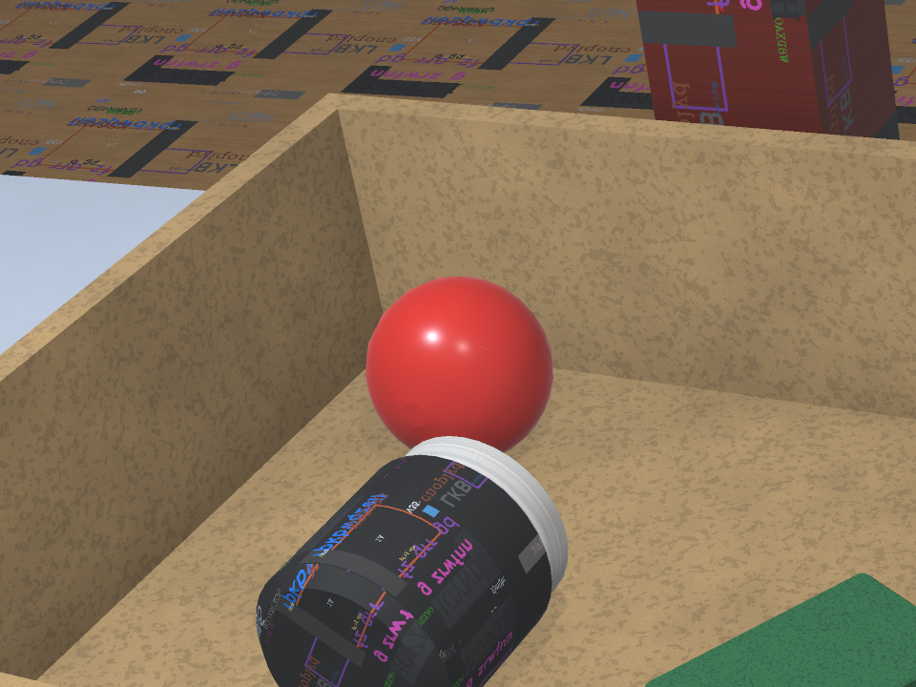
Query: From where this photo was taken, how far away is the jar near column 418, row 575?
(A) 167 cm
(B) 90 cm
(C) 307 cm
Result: B
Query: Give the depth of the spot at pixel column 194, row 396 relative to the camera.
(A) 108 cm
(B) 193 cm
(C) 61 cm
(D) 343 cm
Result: A
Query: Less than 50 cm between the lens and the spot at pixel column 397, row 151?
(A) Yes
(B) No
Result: B
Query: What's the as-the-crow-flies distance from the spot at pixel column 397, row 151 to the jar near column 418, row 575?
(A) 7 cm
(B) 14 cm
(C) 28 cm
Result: C
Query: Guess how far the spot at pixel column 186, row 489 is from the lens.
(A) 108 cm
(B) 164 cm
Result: A
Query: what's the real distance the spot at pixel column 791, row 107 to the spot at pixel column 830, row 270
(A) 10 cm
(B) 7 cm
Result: B
